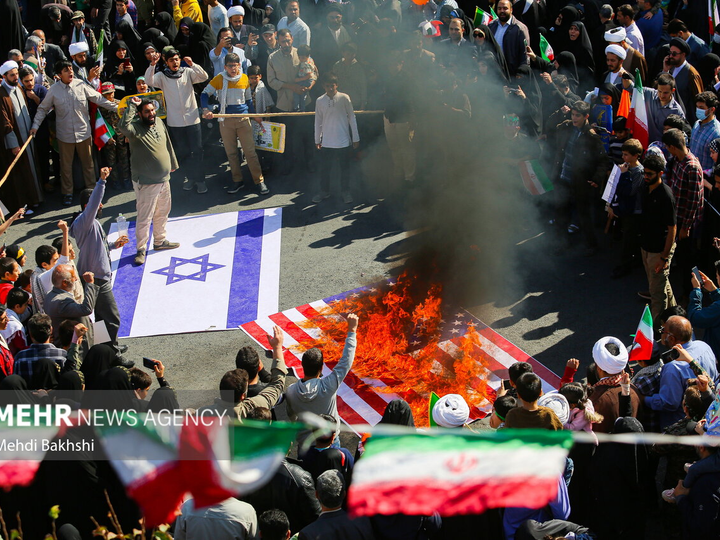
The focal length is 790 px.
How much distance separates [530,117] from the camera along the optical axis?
430 inches

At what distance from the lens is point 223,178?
39.9 feet

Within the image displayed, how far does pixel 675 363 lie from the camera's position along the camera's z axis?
5.74 m

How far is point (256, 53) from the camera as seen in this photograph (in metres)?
12.7

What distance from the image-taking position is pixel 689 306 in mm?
6910

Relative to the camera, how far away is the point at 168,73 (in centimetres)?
1128

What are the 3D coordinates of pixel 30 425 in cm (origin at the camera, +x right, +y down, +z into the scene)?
(-212, 100, 508)

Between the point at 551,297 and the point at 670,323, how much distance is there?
3.03m

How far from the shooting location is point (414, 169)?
11.6 m

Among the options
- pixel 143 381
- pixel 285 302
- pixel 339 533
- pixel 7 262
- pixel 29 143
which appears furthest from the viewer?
pixel 29 143

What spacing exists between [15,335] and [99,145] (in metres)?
5.40

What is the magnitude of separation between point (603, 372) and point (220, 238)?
241 inches

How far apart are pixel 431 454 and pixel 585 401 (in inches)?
72.2

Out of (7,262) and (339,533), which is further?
(7,262)

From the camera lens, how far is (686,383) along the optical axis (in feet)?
18.7

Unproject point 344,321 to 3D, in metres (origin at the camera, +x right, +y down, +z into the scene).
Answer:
(-0.16, 0.55, 8.56)

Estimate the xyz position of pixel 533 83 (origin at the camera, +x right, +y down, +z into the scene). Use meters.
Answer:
(2.41, -2.58, 11.02)

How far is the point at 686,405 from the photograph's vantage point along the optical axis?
17.0 feet

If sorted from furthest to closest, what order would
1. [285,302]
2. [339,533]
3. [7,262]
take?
[285,302] > [7,262] > [339,533]

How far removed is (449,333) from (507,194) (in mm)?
2899

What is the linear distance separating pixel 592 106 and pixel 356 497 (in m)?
7.23

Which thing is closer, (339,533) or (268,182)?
(339,533)
